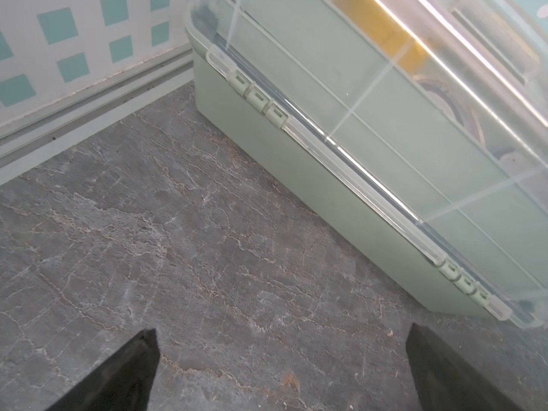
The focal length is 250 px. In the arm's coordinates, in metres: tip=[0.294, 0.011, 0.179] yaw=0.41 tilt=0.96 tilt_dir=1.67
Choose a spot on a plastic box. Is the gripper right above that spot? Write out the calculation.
Plastic box: pixel (427, 156)
Spot straight below the gripper: (211, 332)
Error right in the image ≈ 0.114 m
Error up in the image ≈ 0.107 m
Image right, in the arm's axes = (cos(yaw), sin(yaw)) = (cos(0.41), sin(0.41)) = (0.917, 0.399)
Image up, in the arm's axes = (-sin(yaw), cos(yaw)) = (-0.399, 0.917)
Move = error right × image right + error up × image up = 0.114 × (0.917, 0.399) + 0.107 × (-0.399, 0.917) = (0.062, 0.144) m
Goal = tip + move = (0.294, 0.011) + (0.062, 0.144) = (0.356, 0.155) m
Distance to move = √(0.062² + 0.144²) = 0.157 m
Lined up (within 0.02 m)? 0.157 ≥ 0.02, so no
